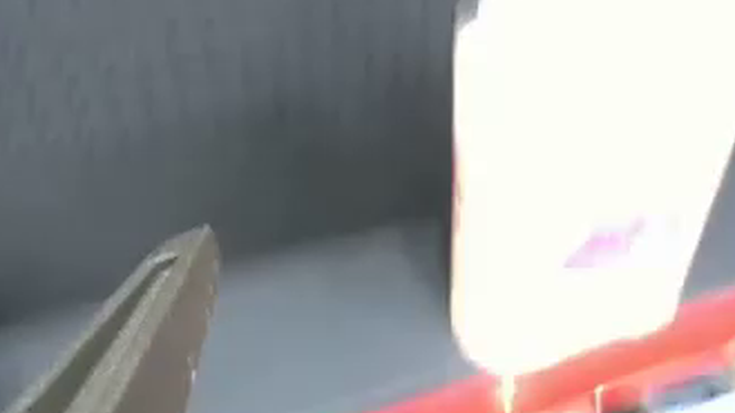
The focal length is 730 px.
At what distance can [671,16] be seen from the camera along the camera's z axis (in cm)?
32.9

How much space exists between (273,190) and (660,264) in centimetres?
28.7

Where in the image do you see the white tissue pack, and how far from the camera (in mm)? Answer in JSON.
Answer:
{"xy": [606, 141], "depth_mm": 347}

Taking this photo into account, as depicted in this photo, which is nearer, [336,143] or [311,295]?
[311,295]

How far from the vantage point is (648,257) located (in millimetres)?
403

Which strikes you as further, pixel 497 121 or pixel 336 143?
pixel 336 143

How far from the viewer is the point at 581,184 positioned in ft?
1.171

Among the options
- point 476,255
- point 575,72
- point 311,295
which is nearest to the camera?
point 575,72

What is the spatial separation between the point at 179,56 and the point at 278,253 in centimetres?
16.7

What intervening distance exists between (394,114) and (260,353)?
0.845 ft

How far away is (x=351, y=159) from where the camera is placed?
59.0 centimetres

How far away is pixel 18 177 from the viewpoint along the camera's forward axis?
22.88 inches

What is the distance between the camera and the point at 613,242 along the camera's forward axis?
38.6cm

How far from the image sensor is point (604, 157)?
352 mm

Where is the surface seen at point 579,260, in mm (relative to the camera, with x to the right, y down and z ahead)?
(114, 29, 385)

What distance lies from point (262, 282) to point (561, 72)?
258 millimetres

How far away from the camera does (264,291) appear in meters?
0.492

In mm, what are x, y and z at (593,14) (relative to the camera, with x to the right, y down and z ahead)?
(98, -83, 320)
